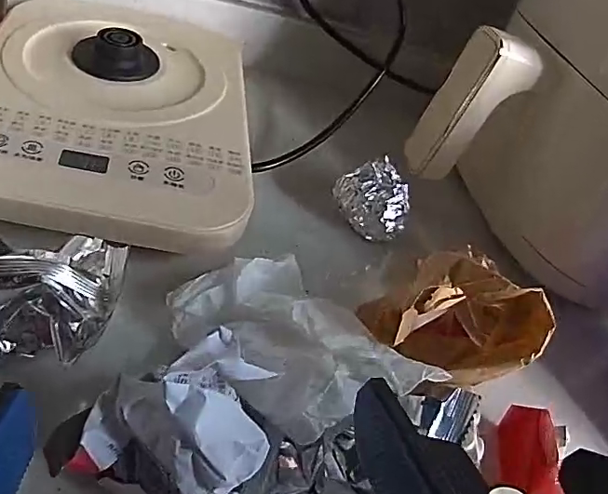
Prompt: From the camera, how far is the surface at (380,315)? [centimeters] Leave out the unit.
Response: 25.4

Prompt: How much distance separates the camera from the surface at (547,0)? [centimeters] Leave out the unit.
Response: 34.2

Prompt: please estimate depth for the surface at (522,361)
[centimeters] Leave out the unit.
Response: 23.2

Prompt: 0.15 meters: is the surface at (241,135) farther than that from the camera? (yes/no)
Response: yes

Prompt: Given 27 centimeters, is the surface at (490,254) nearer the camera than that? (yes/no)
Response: no

